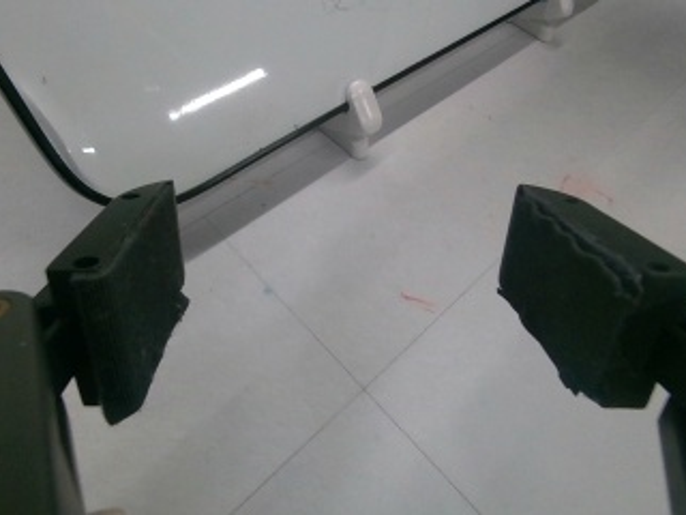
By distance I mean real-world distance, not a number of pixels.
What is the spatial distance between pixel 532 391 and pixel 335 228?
9.7cm

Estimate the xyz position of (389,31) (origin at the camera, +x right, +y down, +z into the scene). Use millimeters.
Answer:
(20, -99, 204)

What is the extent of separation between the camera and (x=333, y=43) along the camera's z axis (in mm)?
187

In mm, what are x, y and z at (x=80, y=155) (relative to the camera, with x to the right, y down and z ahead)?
(-80, -31, 137)

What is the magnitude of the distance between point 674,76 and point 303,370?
0.306 m

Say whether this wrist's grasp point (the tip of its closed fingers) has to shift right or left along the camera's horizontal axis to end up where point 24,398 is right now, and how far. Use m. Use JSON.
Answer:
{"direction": "left", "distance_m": 0.037}

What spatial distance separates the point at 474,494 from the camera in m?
0.149

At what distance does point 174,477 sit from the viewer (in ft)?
0.446

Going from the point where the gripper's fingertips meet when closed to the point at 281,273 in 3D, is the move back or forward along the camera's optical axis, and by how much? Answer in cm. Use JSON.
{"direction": "forward", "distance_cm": 7.2}

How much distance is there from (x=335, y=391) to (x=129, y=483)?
6.9 centimetres

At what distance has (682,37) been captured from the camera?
0.333 meters

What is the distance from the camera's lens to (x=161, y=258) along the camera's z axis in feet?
0.309

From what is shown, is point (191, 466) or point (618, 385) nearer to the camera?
point (618, 385)

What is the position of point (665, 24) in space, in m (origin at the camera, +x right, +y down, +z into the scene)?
(0.226, -0.164, 0.339)

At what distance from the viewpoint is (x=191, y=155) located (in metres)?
0.158

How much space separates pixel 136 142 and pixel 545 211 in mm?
122

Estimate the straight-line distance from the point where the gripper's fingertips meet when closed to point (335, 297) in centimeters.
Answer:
7.4

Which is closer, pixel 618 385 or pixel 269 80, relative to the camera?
pixel 618 385

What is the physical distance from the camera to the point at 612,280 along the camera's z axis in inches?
3.14

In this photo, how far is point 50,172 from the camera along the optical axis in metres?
0.186

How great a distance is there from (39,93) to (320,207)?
4.30 inches

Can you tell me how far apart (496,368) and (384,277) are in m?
0.053

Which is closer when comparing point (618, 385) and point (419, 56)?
point (618, 385)

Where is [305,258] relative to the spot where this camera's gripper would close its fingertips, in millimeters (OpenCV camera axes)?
(-13, 5, 78)

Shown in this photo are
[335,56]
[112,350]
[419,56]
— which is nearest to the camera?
[112,350]

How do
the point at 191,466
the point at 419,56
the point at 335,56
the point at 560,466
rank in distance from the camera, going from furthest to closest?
the point at 419,56, the point at 335,56, the point at 560,466, the point at 191,466

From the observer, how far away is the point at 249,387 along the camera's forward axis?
15.5 cm
